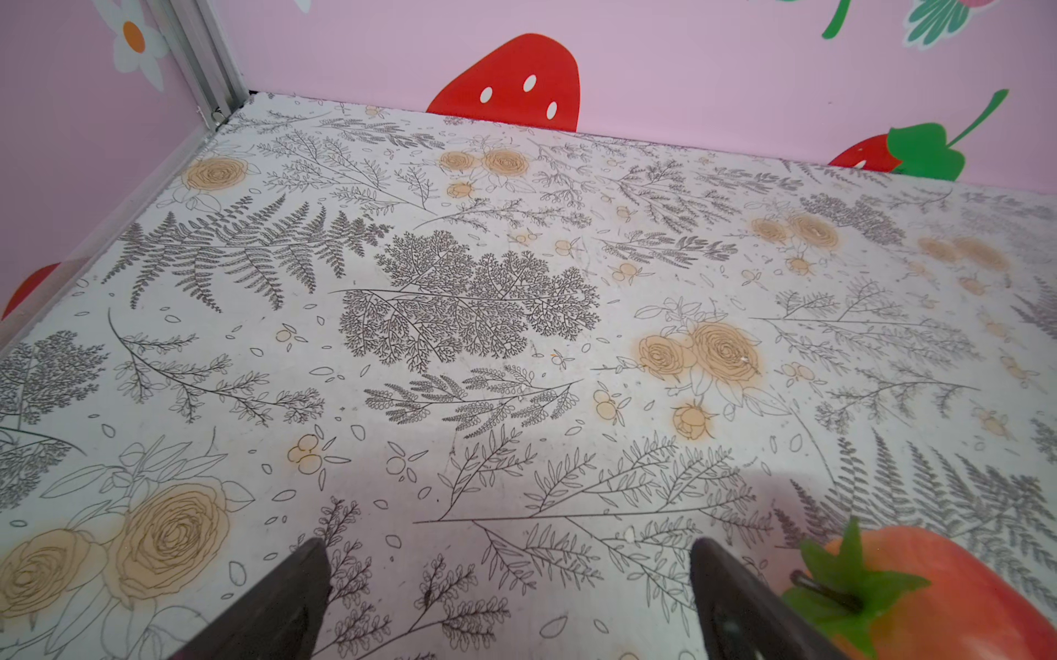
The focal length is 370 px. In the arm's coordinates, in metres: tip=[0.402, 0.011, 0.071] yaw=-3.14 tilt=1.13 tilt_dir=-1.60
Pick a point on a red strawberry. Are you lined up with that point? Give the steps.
Red strawberry: at (915, 594)
Going straight down, the gripper lands at: (500, 591)
Gap right in the image ~ 0.125 m
Gap up in the image ~ -0.006 m
Image right, in the arm's axes = (cos(yaw), sin(yaw)) = (cos(-3.14), sin(-3.14)) = (-1.000, -0.002)
Image up, in the arm's axes = (-sin(yaw), cos(yaw)) = (0.002, -1.000)
Move = gap right * image right + gap up * image up = 0.125 * (-1.000, -0.002) + (-0.006) * (0.002, -1.000) = (-0.125, 0.006) m
New position = tip + move = (0.402, 0.011) + (-0.125, 0.006) = (0.277, 0.017) m
Length of the move = sqrt((-0.125)**2 + 0.006**2) = 0.125 m
Lined up (within 0.02 m)? 0.125 >= 0.02, so no
